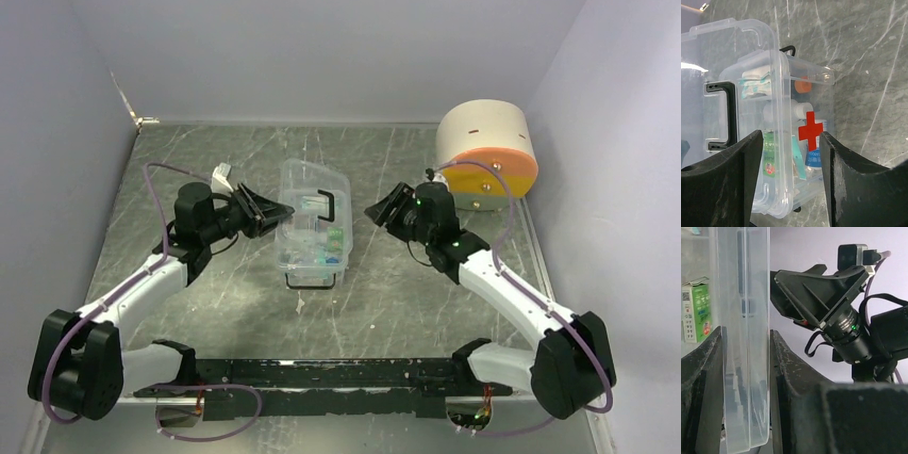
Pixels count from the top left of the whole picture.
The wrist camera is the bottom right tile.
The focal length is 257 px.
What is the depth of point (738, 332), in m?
0.126
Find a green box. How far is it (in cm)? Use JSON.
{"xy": [696, 308], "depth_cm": 24.6}
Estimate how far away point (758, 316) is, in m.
0.126
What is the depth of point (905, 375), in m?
0.776
